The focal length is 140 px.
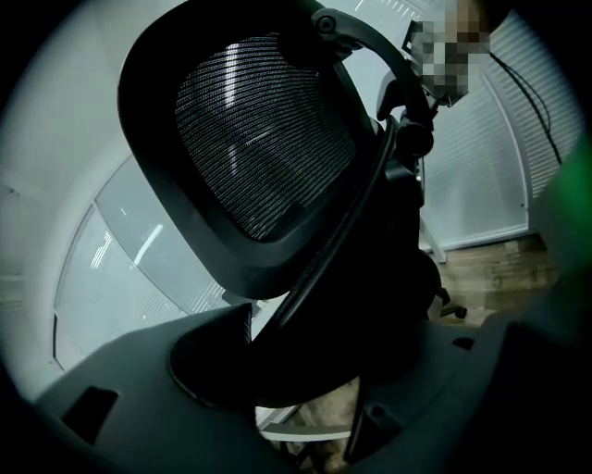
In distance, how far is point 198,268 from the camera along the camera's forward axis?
2.456 ft

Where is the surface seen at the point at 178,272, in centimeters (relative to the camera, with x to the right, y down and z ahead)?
(-72.8, 22.2, 70.3)

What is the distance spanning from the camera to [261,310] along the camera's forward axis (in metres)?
0.798

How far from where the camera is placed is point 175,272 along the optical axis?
0.695 meters

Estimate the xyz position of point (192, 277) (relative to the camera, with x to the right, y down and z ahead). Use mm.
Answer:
(-637, 249, 728)

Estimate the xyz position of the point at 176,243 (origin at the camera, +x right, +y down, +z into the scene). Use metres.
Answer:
(-0.762, 0.039, 0.727)

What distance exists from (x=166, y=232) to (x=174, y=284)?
0.337 meters

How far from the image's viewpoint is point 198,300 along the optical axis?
714 millimetres

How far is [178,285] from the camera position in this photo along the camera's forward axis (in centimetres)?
69.0

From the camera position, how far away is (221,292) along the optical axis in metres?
0.767

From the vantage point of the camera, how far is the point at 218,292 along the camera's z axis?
0.763m

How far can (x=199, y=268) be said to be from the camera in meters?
0.751

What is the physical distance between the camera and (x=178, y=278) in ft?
2.290
